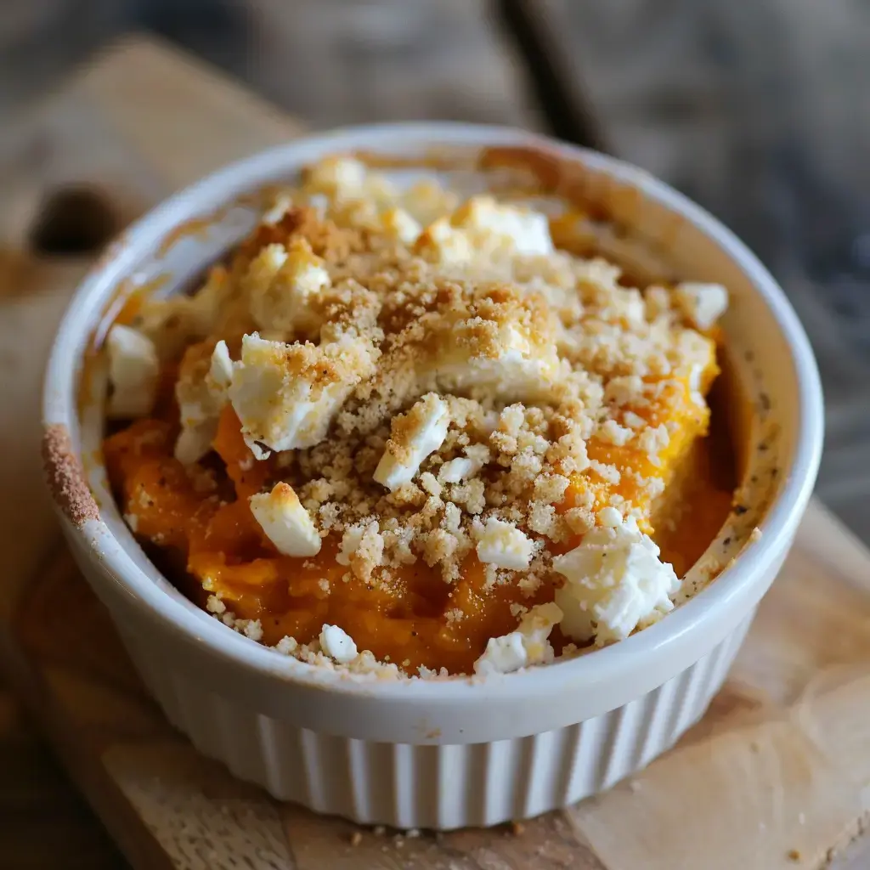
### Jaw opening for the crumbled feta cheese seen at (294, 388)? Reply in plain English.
My estimate is 15 millimetres.

